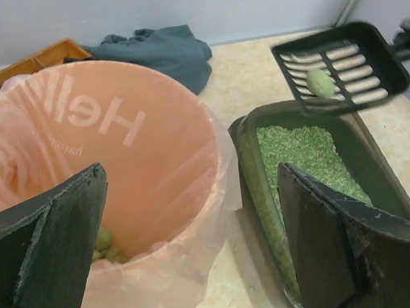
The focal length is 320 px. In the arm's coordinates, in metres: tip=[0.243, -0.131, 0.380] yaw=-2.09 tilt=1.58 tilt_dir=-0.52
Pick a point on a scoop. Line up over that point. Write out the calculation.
Scoop: pixel (341, 68)
Where the gripper would land: (174, 261)
Error right in the image ≈ 0.167 m
Error up in the image ≈ 0.191 m
Image right, in the arm's axes = (cos(yaw), sin(yaw)) = (cos(-2.09), sin(-2.09)) = (-0.496, -0.868)
Image up, in the arm's axes = (-sin(yaw), cos(yaw)) = (0.868, -0.496)
Move = error right * image right + error up * image up = 0.167 * (-0.496, -0.868) + 0.191 * (0.868, -0.496) = (0.083, -0.240) m
Target = tip + move = (0.243, -0.131) + (0.083, -0.240) = (0.326, -0.371) m
Distance to move = sqrt(0.083^2 + (-0.240)^2) = 0.254 m
Lined up to begin with (within 0.02 m)? 0.254 >= 0.02, so no
